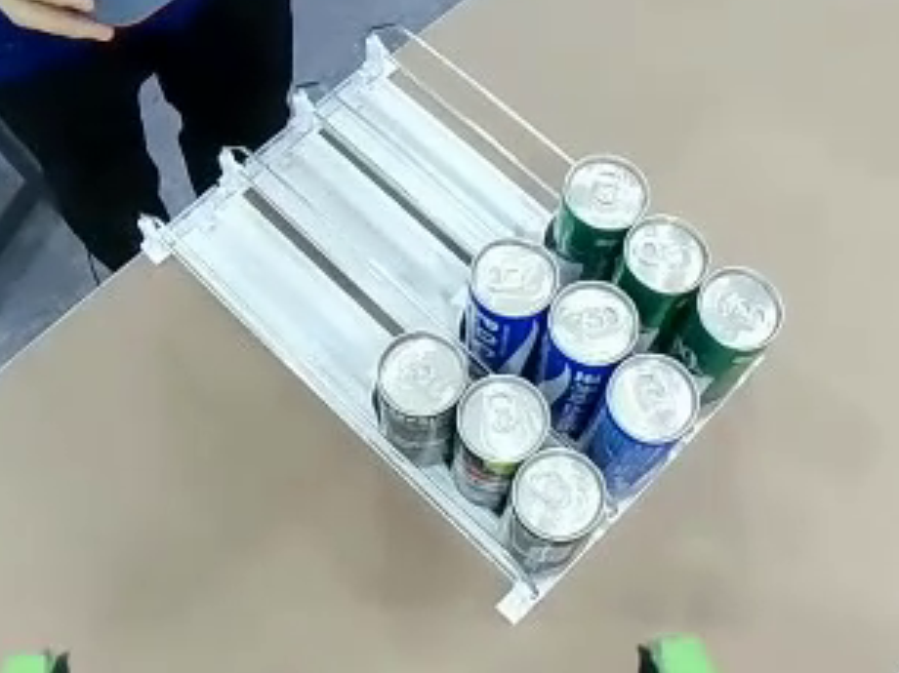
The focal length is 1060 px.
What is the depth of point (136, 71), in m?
1.019
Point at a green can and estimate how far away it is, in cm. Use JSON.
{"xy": [736, 320], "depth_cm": 57.4}
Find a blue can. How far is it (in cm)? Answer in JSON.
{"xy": [513, 270], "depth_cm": 59.5}
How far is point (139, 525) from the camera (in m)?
0.693
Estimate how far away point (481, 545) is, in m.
0.669
